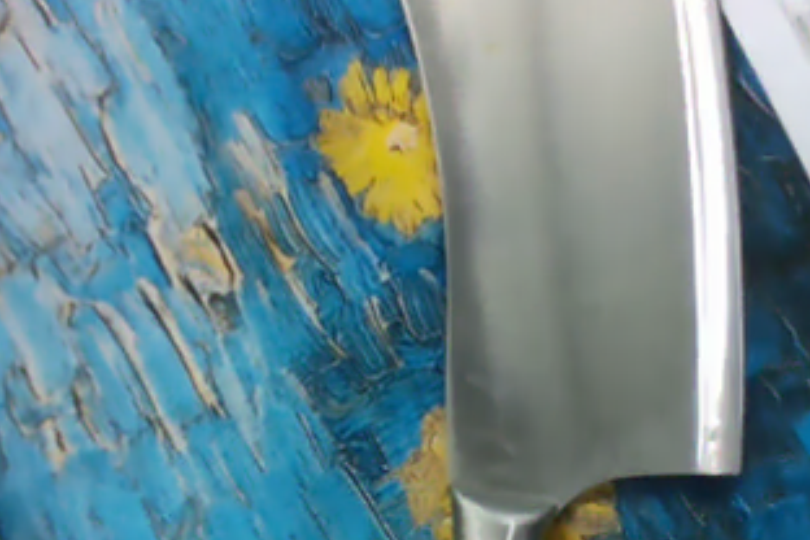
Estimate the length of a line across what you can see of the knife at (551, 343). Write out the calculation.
Physical span ≈ 8.1 cm
Edges: (447, 353), (742, 327)
Span in the image = √((742 - 447)² + (353 - 327)²) = 296 px
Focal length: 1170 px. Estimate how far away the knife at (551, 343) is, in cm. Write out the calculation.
Distance = focal length × physical span / span in the image = 1170 × 8.1 / 296 = 32.0 cm
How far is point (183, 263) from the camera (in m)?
0.321
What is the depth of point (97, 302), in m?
0.319
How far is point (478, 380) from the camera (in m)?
0.319
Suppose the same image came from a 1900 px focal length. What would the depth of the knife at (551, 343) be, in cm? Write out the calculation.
Distance = focal length × physical span / span in the image = 1900 × 8.1 / 296 = 52.0 cm
